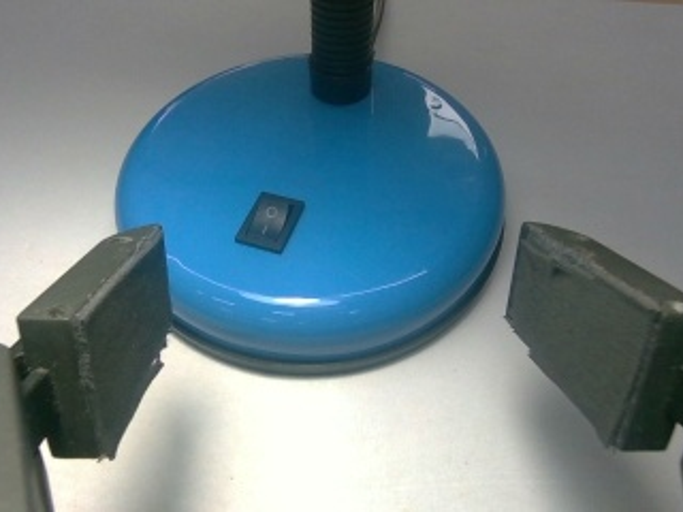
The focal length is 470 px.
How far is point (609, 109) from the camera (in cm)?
21.2
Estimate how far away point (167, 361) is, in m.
0.14
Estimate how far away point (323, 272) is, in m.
0.14
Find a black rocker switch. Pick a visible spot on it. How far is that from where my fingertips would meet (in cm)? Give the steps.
Where the fingertips would meet: at (343, 282), depth ≈ 11.2 cm
Black rocker switch: at (274, 216), depth ≈ 14.3 cm
Forward = object depth − fingertip depth = 14.3 − 11.2 = 3.1 cm
Right of the fingertips ≈ -1.9 cm
Down from the fingertips ≈ -1.9 cm
Total distance = √(forward² + right² + down²) = √(3.1² + (-1.9)² + (-1.9)²) = 4.1 cm
